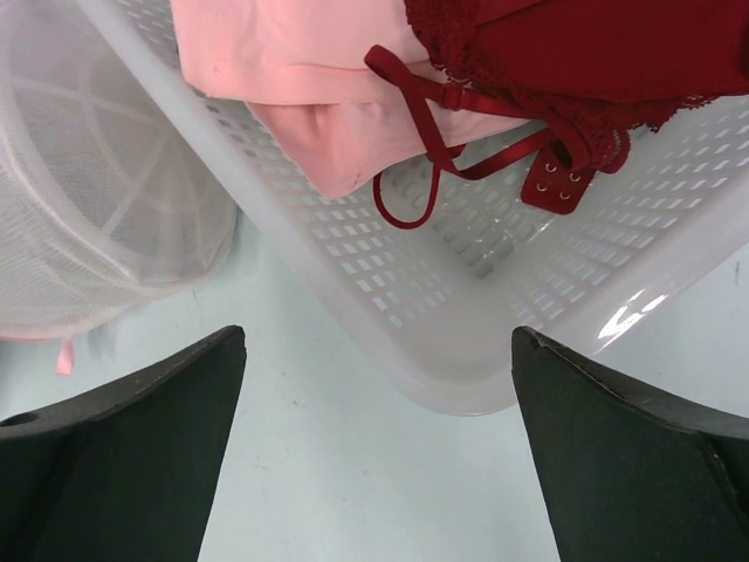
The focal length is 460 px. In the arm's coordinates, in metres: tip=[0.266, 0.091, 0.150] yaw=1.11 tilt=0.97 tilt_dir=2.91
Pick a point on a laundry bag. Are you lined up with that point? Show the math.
Laundry bag: pixel (115, 217)
Going straight down, the gripper lands at: (413, 328)
Error right in the picture ≈ -0.141 m
Error up in the picture ≈ 0.053 m
Picture right, in the arm's axes = (cos(yaw), sin(yaw)) = (cos(1.11), sin(1.11)) = (0.445, 0.896)
Picture up, in the arm's axes = (-sin(yaw), cos(yaw)) = (-0.896, 0.445)
Move = error right · picture right + error up · picture up = -0.141 · (0.445, 0.896) + 0.053 · (-0.896, 0.445) = (-0.110, -0.103) m
Target = tip + move = (0.266, 0.091) + (-0.110, -0.103) = (0.156, -0.012) m
Distance to move = √((-0.110)² + (-0.103)²) = 0.151 m
Lined up (within 0.02 m)? 0.151 ≥ 0.02, so no
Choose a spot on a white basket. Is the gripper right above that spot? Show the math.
White basket: pixel (433, 299)
Going straight down, the gripper lands at: (413, 328)
Error right in the picture ≈ -0.001 m
Error up in the picture ≈ 0.013 m
Picture right, in the arm's axes = (cos(yaw), sin(yaw)) = (cos(1.11), sin(1.11)) = (0.445, 0.896)
Picture up, in the arm's axes = (-sin(yaw), cos(yaw)) = (-0.896, 0.445)
Move = error right · picture right + error up · picture up = -0.001 · (0.445, 0.896) + 0.013 · (-0.896, 0.445) = (-0.012, 0.005) m
Target = tip + move = (0.266, 0.091) + (-0.012, 0.005) = (0.254, 0.096) m
Distance to move = √((-0.012)² + 0.005²) = 0.013 m
Lined up (within 0.02 m)? 0.013 < 0.02, so yes
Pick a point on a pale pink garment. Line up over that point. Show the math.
Pale pink garment: pixel (287, 57)
Going straight down, the gripper lands at: (413, 328)
Error right in the picture ≈ -0.060 m
Error up in the picture ≈ 0.129 m
Picture right, in the arm's axes = (cos(yaw), sin(yaw)) = (cos(1.11), sin(1.11)) = (0.445, 0.896)
Picture up, in the arm's axes = (-sin(yaw), cos(yaw)) = (-0.896, 0.445)
Move = error right · picture right + error up · picture up = -0.060 · (0.445, 0.896) + 0.129 · (-0.896, 0.445) = (-0.142, 0.004) m
Target = tip + move = (0.266, 0.091) + (-0.142, 0.004) = (0.124, 0.095) m
Distance to move = √((-0.142)² + 0.004²) = 0.142 m
Lined up before moving (within 0.02 m)? 0.142 ≥ 0.02, so no
